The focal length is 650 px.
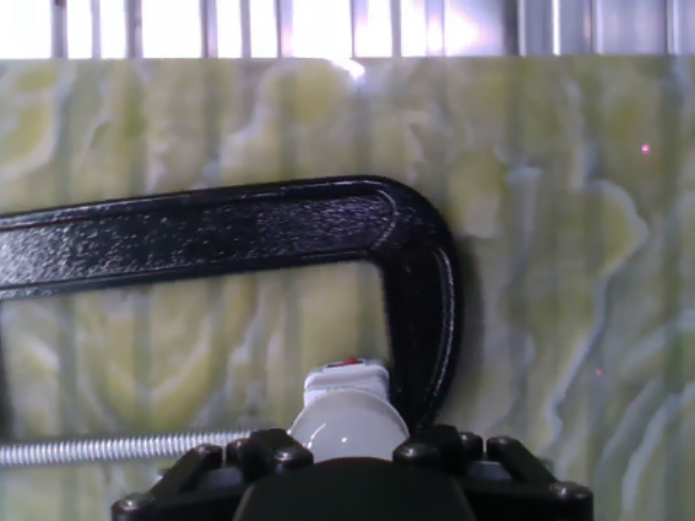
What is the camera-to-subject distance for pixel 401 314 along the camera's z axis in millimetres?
326

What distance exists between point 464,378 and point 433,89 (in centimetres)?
15.1

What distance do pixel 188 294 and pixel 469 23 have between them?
0.663 ft

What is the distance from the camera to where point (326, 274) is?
1.116 ft

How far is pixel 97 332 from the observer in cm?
34.5

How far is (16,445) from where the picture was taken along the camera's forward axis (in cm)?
33.2

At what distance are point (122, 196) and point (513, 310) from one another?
0.692ft

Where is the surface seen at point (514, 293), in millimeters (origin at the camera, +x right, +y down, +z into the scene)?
(86, 17, 336)

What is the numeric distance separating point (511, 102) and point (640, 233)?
94 mm

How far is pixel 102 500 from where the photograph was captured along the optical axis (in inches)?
13.66

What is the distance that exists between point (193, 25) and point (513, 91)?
0.555 ft

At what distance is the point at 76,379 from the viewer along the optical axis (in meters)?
0.35

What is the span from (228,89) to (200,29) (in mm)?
34

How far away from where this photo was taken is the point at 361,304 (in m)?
0.34

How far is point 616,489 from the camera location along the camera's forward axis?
13.22 inches

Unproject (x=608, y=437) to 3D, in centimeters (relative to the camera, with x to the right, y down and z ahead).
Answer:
(13.5, 9.1, 33.5)

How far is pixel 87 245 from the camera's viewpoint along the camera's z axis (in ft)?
1.09

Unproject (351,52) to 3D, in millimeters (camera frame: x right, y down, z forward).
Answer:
(2, -108, 339)
